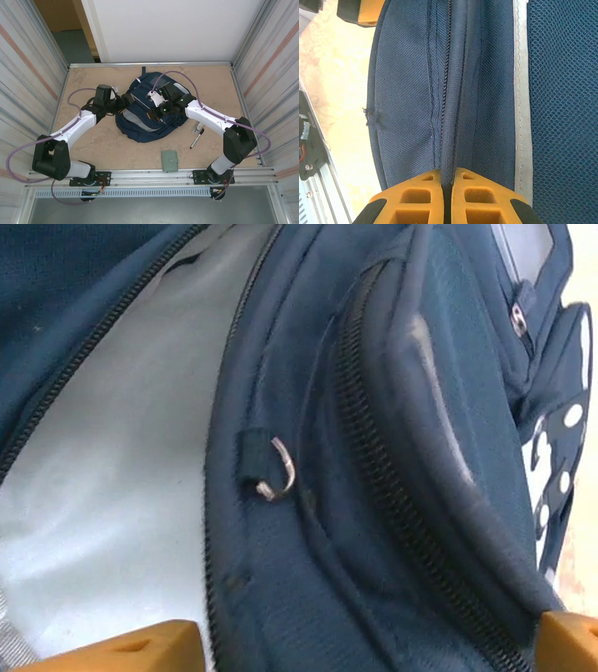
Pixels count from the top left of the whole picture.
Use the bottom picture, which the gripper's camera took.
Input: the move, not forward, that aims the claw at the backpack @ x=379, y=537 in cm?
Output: 0.1 cm right, 1.5 cm up.
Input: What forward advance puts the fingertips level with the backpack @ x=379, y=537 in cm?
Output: 1.4 cm.
